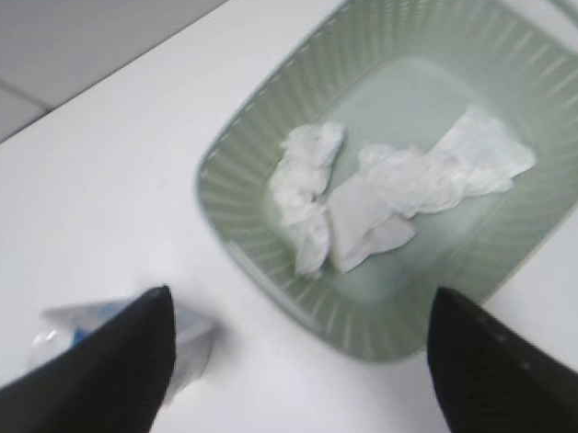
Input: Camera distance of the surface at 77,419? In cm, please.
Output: 7.3 cm
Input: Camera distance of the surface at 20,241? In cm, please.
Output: 33.5 cm
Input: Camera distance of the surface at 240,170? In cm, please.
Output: 28.0 cm
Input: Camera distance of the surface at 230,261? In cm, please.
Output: 32.1 cm
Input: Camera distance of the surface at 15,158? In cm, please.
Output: 34.2 cm
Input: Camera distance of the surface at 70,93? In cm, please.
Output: 33.3 cm
